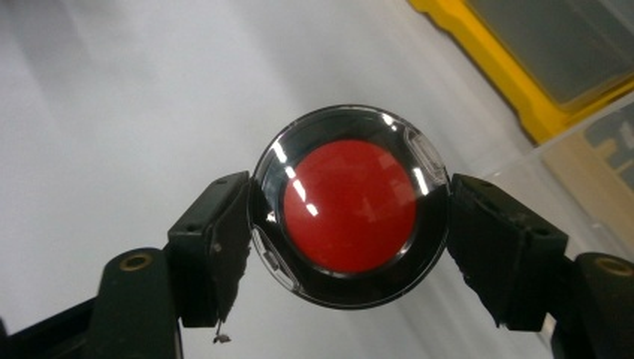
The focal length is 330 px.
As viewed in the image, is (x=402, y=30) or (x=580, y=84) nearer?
(x=580, y=84)

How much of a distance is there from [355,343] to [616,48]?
0.689 ft

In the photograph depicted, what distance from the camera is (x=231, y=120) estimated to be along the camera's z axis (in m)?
0.227

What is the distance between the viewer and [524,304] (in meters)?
0.067

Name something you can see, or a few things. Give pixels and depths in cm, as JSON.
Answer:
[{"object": "red disc", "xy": [347, 204], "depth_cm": 8.2}]

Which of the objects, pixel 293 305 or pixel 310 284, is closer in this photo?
pixel 310 284

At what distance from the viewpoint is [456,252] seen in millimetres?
88

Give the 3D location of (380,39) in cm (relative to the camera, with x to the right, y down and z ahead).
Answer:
(4.9, -10.7, 24.9)

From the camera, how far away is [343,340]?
19.4 cm

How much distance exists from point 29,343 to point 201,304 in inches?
1.12

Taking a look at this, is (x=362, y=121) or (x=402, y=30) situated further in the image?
(x=402, y=30)

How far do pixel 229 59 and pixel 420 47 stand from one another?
14.5 centimetres

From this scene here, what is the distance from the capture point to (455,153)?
22.7 cm

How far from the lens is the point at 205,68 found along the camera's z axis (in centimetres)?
23.7

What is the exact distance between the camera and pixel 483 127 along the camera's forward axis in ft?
0.766

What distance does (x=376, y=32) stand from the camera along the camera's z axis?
0.250 metres

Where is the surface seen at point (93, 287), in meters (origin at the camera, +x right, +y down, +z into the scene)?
(-0.135, 0.066, 0.195)

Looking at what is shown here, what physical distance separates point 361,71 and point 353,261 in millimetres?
190
